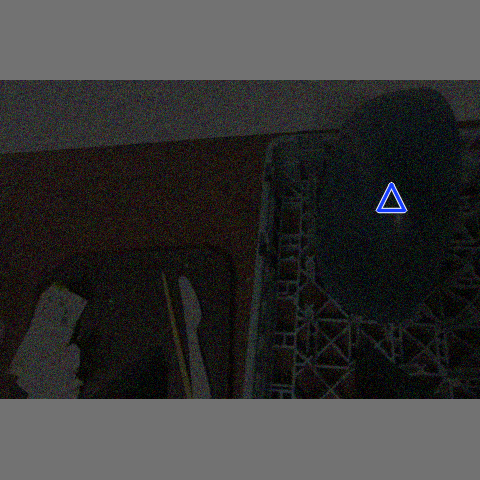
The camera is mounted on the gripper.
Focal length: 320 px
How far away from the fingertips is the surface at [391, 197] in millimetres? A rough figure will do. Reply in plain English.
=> About 152 millimetres from the surface at [391, 197].
